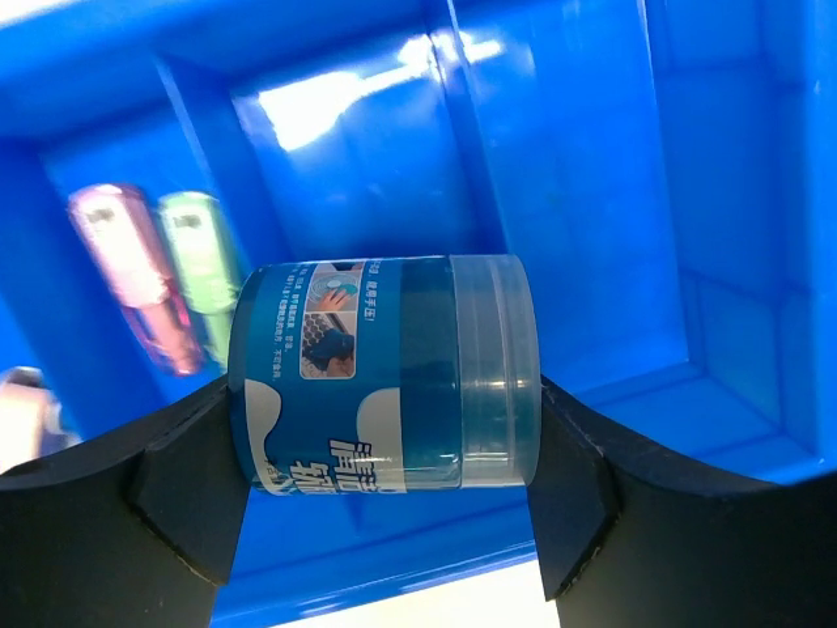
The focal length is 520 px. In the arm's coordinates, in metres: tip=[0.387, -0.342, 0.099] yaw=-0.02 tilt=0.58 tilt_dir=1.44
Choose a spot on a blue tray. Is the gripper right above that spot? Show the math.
Blue tray: pixel (637, 147)
Spot straight below the gripper: (390, 376)
Error right in the picture ≈ 0.104 m
Error up in the picture ≈ 0.064 m
Picture right, in the arm's axes = (cos(yaw), sin(yaw)) = (cos(-0.02), sin(-0.02)) = (1.000, -0.020)
Picture up, in the arm's axes = (-sin(yaw), cos(yaw)) = (0.020, 1.000)
Move = error right * picture right + error up * picture up = 0.104 * (1.000, -0.020) + 0.064 * (0.020, 1.000) = (0.105, 0.062) m
New position = tip + move = (0.387, -0.342) + (0.105, 0.062) = (0.492, -0.280) m
Distance to move = sqrt(0.105^2 + 0.062^2) = 0.122 m
Lined up (within 0.02 m)? 0.122 >= 0.02, so no
